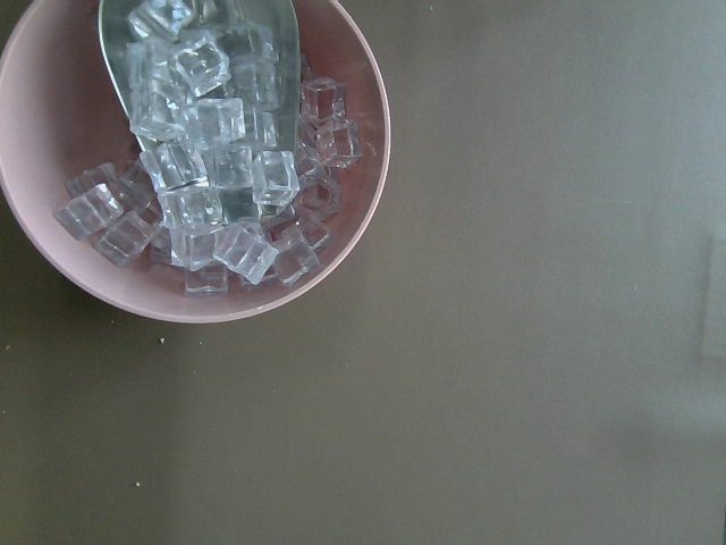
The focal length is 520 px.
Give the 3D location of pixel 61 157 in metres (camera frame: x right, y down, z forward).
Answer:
(-0.174, -0.065, 0.301)

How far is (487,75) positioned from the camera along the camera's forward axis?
391 mm

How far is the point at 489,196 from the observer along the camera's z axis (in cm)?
39.2

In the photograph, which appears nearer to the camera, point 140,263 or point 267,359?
point 140,263

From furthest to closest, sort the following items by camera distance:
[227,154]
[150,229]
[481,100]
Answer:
1. [481,100]
2. [150,229]
3. [227,154]

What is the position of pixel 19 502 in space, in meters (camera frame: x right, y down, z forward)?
(-0.230, 0.154, 0.347)

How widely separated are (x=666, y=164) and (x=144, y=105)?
0.38 m

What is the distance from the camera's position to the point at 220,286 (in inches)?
12.24

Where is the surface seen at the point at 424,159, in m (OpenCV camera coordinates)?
(0.044, -0.082, 0.384)

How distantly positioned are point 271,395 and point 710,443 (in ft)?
1.15

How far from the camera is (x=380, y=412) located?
1.251ft

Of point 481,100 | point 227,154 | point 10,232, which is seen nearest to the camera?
point 227,154

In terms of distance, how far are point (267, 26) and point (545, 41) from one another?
227 millimetres

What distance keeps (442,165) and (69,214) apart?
0.24 meters

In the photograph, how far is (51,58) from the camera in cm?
28.1

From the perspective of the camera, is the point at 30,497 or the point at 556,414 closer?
the point at 30,497

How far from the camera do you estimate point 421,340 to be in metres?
0.39

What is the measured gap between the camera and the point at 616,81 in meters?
0.41

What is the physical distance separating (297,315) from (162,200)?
0.13 metres

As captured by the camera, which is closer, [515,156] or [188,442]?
[188,442]

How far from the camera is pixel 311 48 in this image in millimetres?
320

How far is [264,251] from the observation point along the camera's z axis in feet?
0.92

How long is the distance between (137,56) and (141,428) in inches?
9.37
